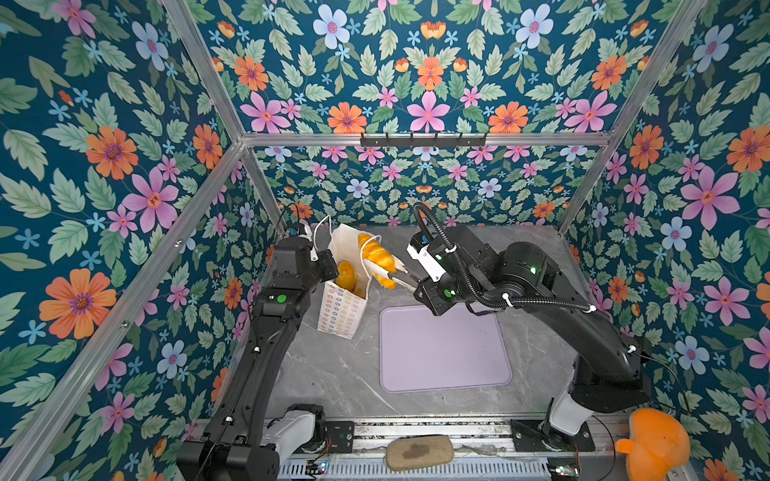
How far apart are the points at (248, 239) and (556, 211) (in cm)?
119.6
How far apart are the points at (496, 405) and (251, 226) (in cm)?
100.0
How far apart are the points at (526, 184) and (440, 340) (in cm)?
66.4
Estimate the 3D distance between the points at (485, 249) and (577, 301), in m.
0.142
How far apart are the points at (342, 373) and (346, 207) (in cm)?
63.3
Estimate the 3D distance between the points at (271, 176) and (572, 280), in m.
1.167
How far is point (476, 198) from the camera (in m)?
1.160
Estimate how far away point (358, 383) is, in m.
0.852
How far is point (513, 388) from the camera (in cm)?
83.6
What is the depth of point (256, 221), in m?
1.104
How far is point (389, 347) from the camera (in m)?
0.904
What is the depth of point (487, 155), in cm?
101.4
